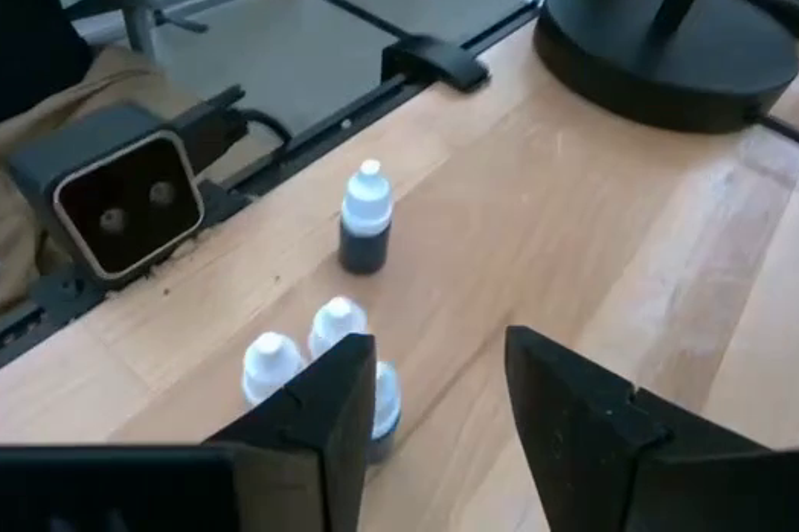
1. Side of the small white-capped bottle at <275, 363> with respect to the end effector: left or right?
left
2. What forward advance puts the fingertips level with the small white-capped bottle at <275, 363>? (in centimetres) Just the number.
1.0
